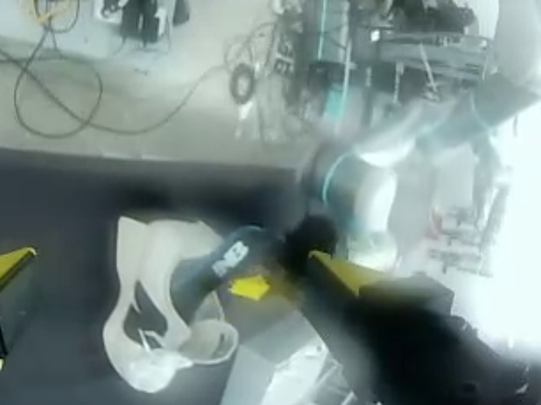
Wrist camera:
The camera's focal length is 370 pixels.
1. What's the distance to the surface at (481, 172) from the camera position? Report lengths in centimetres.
about 185.8 cm
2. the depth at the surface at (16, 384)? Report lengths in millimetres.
about 336 mm
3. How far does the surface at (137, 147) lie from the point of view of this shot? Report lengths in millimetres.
about 1305 mm
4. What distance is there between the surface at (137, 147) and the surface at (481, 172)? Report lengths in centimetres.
about 178.4 cm
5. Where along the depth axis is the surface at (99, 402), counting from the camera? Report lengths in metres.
about 0.464 m
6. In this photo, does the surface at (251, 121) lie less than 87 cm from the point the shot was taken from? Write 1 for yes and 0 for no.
0
